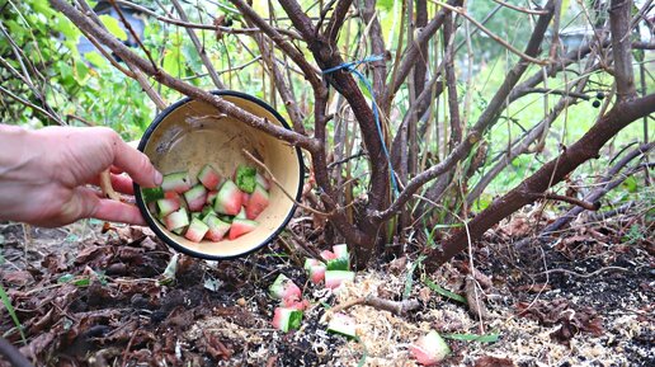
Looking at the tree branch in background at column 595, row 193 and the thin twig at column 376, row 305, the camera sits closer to the thin twig.
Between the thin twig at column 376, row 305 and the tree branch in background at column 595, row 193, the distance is 16.9 inches.
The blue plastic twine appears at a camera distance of 41.4 inches.
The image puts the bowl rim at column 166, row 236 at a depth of 39.7 inches.
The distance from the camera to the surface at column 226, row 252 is 41.0 inches.
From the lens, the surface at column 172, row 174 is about 42.8 inches away.
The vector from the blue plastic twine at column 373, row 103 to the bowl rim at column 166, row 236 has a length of 10.5 inches.
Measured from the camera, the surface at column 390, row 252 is 46.4 inches away.
